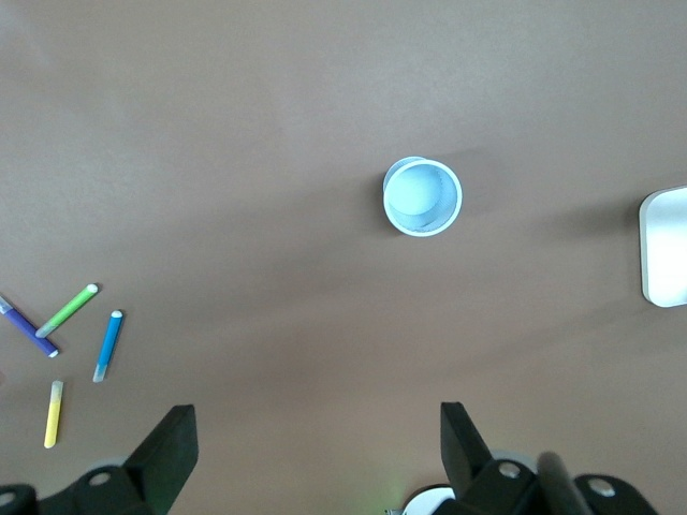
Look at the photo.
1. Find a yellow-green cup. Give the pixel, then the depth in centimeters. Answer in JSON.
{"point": null, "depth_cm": null}
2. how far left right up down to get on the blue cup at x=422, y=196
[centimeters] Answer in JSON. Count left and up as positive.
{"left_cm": -11.9, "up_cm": 9.7}
